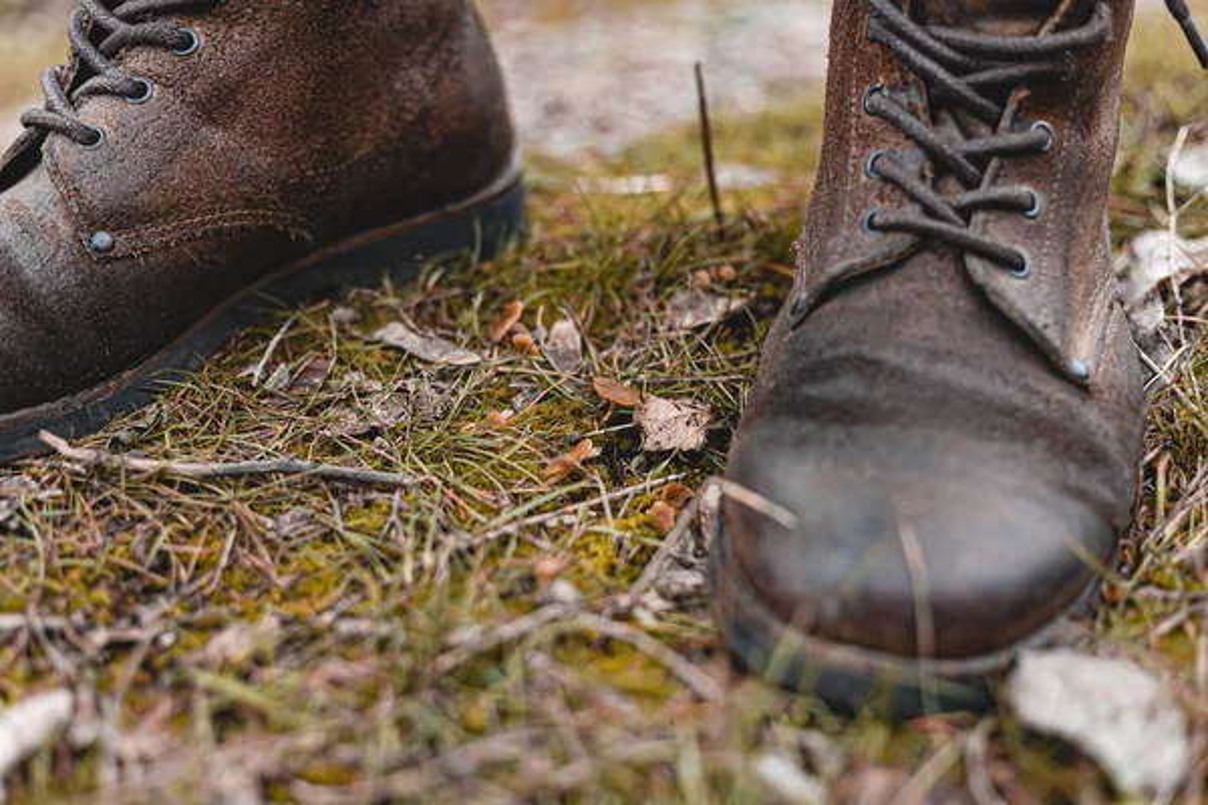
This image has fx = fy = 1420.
To pick up the dry plant stem @ 228,469, how wide is it across? Use inches. Use a full sentence.
A grasp on the dry plant stem @ 228,469 requires a jaw opening of about 0.2 inches.

how far is it the brown fallen leaf @ 425,347 to the dead leaf @ 1106,715
Use inches. Use a full sentence.
The estimated distance from the dead leaf @ 1106,715 to the brown fallen leaf @ 425,347 is 11.3 inches.

How long is the boot toe cap @ 909,540 from one end to the other? Use inches. Use a full sentence.
Taking its longest dimension, the boot toe cap @ 909,540 measures about 3.8 inches.

Is the brown fallen leaf @ 425,347 nearer to the camera than the boot toe cap @ 909,540, or the other way round? Use a full sentence.
From the camera's viewpoint, the closer of the boot toe cap @ 909,540 and the brown fallen leaf @ 425,347 is the boot toe cap.

how long the dry plant stem @ 228,469 is? Use inches. Use a full sentence.
The maximum extent of the dry plant stem @ 228,469 is roughly 4.6 inches.

